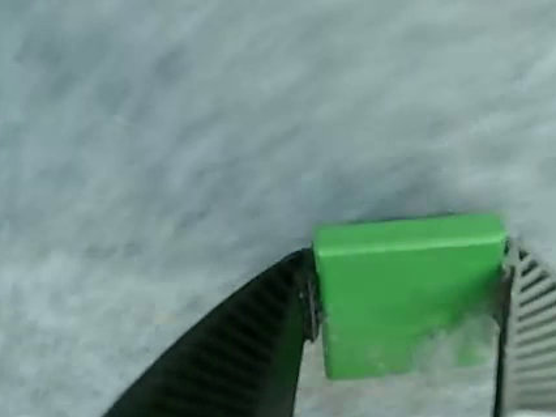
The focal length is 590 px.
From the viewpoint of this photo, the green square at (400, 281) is 11.6 cm away.
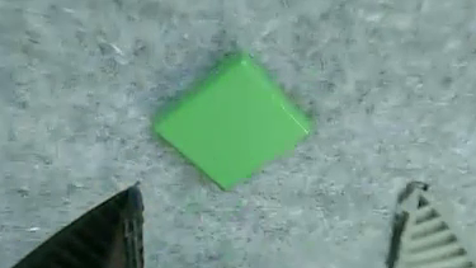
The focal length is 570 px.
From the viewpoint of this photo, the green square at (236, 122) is 16.8 cm away.
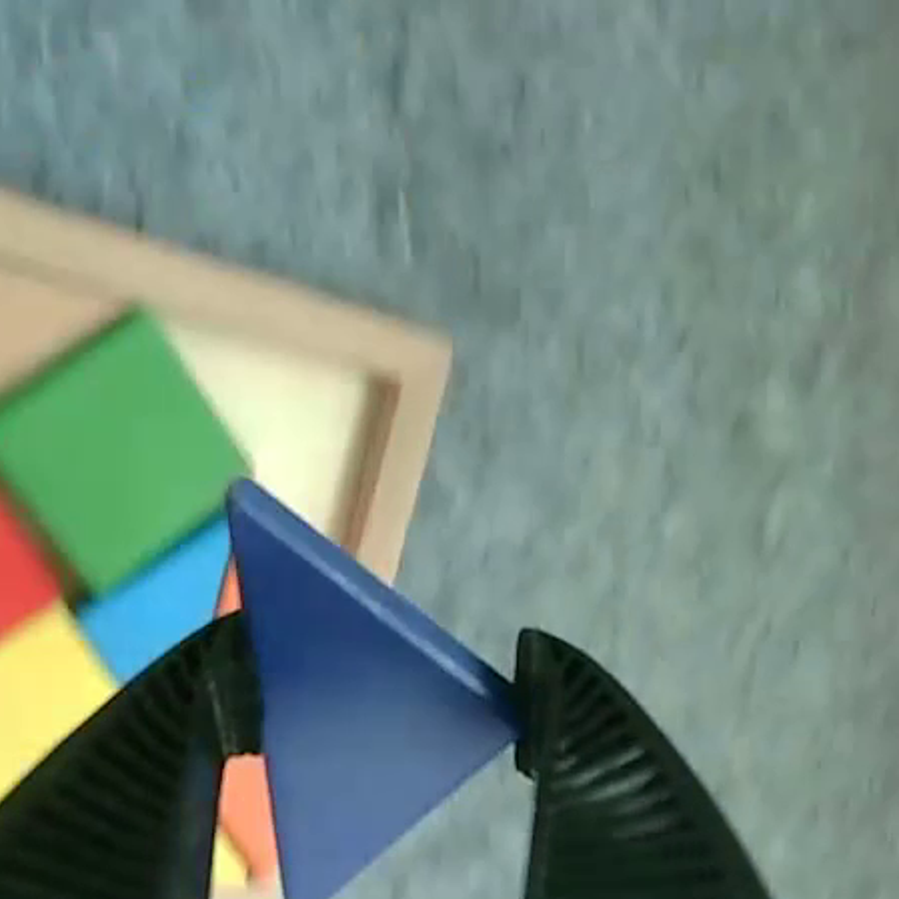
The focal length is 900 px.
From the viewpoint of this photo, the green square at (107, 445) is 15.5 cm away.
